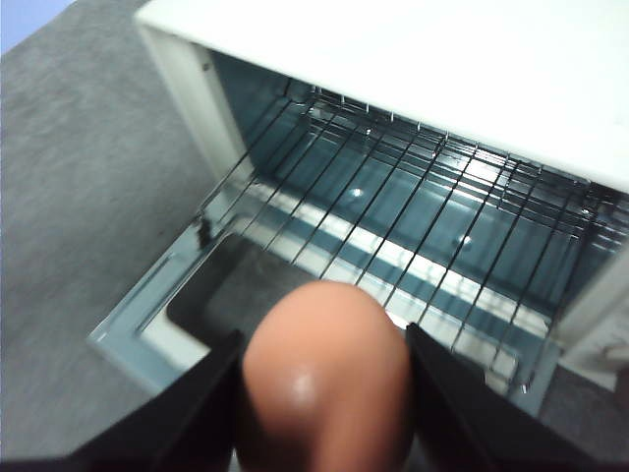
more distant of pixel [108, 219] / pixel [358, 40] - pixel [108, 219]
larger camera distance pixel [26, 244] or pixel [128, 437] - pixel [26, 244]
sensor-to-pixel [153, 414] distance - 78mm
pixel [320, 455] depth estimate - 86mm
